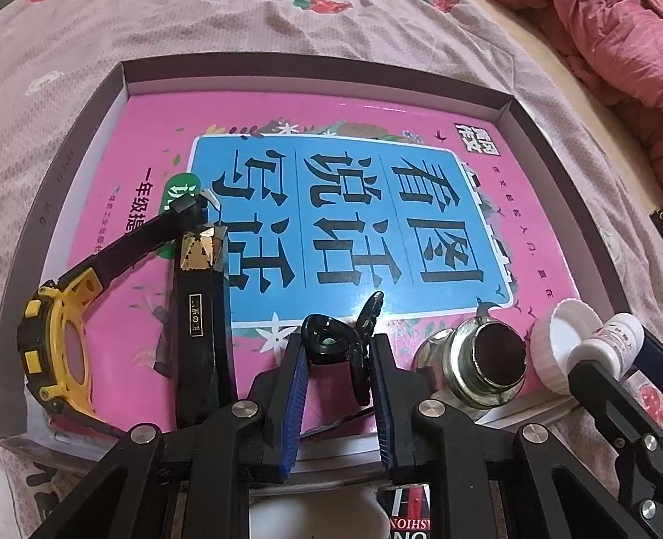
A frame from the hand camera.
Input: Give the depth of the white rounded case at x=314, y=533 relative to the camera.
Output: 0.099 m
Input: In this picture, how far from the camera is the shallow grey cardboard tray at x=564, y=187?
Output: 0.188 m
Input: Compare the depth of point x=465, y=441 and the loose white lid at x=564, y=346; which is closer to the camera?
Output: point x=465, y=441
